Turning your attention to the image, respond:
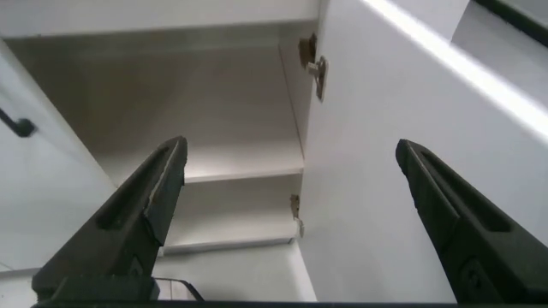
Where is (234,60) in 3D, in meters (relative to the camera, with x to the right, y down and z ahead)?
(-0.102, -0.259, 0.772)

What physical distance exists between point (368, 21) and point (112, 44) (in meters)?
0.74

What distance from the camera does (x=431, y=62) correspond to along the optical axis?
0.18 metres

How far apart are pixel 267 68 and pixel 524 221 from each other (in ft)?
2.24

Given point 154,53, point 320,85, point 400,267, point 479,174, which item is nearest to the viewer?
point 479,174

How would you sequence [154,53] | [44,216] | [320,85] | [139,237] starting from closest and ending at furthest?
1. [139,237]
2. [320,85]
3. [44,216]
4. [154,53]

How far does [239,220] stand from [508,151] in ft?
2.27

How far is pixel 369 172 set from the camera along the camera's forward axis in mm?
299

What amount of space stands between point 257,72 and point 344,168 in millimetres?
467

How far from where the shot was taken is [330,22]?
0.31 m

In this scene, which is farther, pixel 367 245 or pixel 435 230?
pixel 367 245

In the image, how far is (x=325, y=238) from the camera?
1.663ft

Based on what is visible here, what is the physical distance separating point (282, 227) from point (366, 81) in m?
0.57

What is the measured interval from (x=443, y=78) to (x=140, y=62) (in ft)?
2.50

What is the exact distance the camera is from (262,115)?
2.127 ft

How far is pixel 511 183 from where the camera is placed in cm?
14.5

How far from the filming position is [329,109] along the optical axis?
373 millimetres

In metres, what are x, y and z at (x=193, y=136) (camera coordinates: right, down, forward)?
(-0.167, -0.037, 0.605)

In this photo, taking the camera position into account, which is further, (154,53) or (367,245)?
(154,53)

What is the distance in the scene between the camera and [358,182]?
13.04 inches

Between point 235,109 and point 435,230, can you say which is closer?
point 435,230

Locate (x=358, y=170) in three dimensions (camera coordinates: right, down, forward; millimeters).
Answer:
(101, 20, 324)

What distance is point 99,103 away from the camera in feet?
2.16
